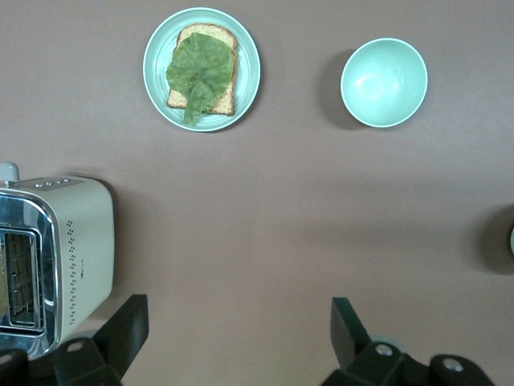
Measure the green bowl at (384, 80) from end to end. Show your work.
True size ≈ 13.5 cm
Edges: (354, 52), (414, 112)
Size in the image = sqrt((414 - 354)^2 + (112 - 52)^2) = 85 px
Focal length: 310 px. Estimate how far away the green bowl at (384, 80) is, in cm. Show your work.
Depth = focal length * true size / size in the image = 310 * 13.5 / 85 = 49.2 cm
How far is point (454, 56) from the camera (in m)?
0.527
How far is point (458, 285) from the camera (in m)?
0.597
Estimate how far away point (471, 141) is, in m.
0.550
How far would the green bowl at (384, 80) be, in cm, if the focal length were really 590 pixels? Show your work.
Depth = focal length * true size / size in the image = 590 * 13.5 / 85 = 93.7 cm
